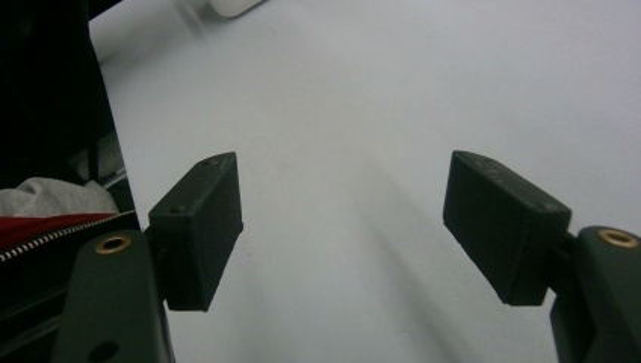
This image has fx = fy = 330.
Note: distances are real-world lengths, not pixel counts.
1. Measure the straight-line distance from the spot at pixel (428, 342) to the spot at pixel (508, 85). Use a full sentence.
In the real scene, the spot at pixel (428, 342) and the spot at pixel (508, 85) are separated by 157 millimetres, point to point.
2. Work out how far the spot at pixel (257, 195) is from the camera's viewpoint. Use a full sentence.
From the viewpoint of this photo, the spot at pixel (257, 195) is 207 millimetres away.
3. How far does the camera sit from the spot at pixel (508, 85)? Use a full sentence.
The camera sees the spot at pixel (508, 85) at a depth of 200 millimetres.
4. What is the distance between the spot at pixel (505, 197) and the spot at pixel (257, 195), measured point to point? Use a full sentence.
The spot at pixel (257, 195) lies at a distance from the spot at pixel (505, 197) of about 154 millimetres.
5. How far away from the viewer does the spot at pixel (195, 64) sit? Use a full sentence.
The scene depth at the spot at pixel (195, 64) is 320 millimetres.
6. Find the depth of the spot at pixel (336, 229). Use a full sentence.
The camera sees the spot at pixel (336, 229) at a depth of 179 millimetres.
